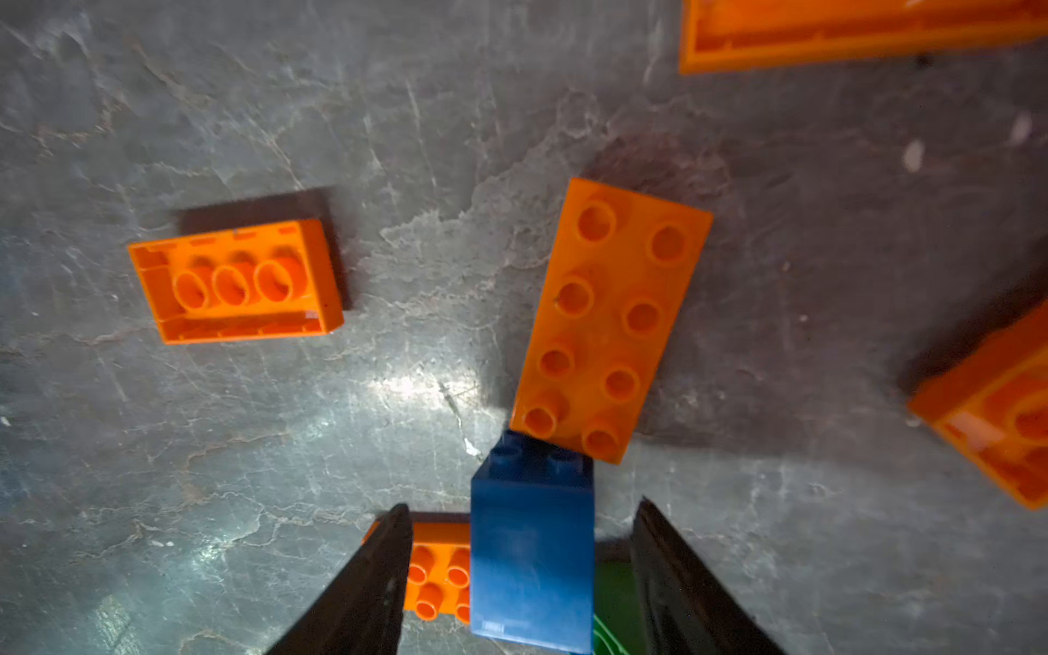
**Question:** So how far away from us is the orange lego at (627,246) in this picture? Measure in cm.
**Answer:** 8.2

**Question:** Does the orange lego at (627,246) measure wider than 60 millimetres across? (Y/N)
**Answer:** N

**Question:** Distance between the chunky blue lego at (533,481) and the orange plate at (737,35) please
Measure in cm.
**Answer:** 10.2

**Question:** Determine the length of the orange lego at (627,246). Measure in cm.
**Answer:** 6.1

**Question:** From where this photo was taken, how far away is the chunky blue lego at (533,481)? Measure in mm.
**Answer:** 91

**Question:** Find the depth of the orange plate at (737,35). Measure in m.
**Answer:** 0.075

